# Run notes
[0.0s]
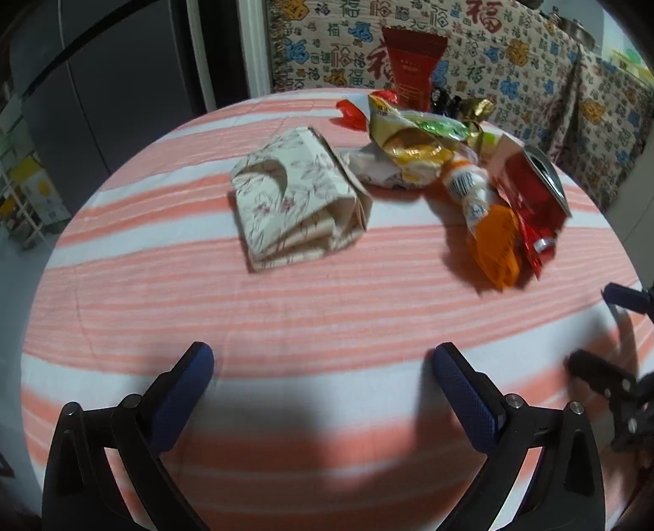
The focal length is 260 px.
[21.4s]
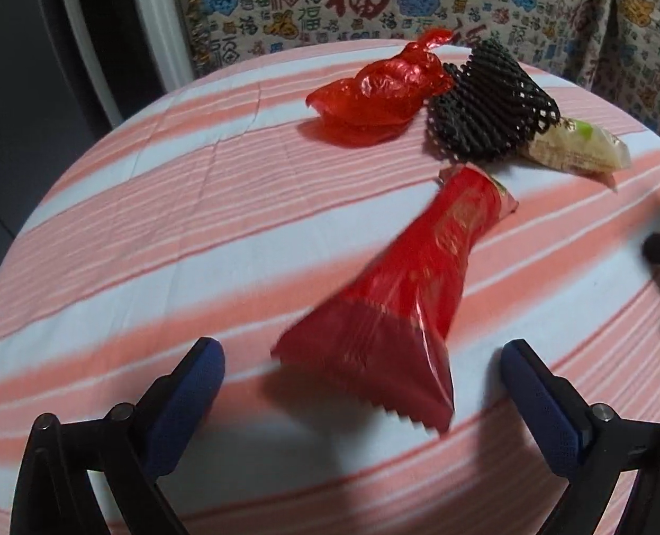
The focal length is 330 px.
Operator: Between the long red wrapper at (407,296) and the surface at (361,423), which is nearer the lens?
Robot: The long red wrapper at (407,296).
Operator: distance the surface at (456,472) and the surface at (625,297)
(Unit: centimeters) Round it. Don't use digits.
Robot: Twelve centimetres.
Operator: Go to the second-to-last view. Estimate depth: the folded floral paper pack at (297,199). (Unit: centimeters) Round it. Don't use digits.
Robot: Twelve centimetres.
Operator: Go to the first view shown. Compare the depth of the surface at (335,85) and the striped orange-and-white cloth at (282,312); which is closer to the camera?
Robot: The striped orange-and-white cloth at (282,312).
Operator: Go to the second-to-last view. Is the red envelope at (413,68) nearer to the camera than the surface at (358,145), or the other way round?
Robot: The red envelope at (413,68).
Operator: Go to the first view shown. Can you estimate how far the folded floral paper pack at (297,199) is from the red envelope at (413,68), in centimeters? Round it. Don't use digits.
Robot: Twelve centimetres.
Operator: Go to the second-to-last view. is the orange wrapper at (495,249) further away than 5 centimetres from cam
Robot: Yes.
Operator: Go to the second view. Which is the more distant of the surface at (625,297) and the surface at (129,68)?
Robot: The surface at (129,68).
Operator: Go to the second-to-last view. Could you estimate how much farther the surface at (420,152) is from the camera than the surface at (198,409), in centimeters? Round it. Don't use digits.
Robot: Five centimetres.
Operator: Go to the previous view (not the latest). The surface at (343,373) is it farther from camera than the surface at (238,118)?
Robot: No.
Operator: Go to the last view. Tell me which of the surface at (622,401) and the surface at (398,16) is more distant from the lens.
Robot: The surface at (398,16).
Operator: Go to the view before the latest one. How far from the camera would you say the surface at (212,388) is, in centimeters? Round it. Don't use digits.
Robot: Ten centimetres.
